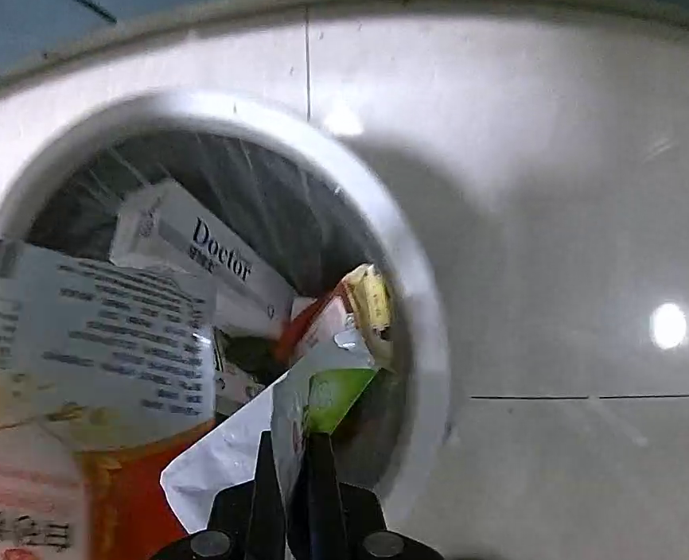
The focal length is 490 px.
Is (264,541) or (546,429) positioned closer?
(264,541)

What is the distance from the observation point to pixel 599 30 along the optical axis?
1.145 ft

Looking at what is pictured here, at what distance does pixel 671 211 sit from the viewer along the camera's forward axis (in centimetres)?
34.6

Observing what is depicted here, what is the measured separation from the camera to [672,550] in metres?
0.35

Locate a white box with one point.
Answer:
(204, 252)

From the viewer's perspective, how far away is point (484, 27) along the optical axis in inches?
14.39

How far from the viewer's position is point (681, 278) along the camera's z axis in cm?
34.6

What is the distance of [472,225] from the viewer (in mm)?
375

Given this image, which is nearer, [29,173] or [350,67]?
[29,173]

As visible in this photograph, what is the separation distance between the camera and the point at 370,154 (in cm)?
38.5

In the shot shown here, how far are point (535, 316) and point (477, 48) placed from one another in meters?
0.22

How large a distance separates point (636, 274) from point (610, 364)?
0.250 feet

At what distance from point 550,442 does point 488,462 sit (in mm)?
56

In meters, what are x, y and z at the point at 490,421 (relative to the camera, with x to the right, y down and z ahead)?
(0.120, 0.112, 0.375)

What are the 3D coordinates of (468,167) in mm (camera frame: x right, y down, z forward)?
(98, -89, 374)

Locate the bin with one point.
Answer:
(410, 260)

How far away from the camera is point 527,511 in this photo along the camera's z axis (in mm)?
370

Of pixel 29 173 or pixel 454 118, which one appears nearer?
pixel 29 173

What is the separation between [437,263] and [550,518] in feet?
0.80
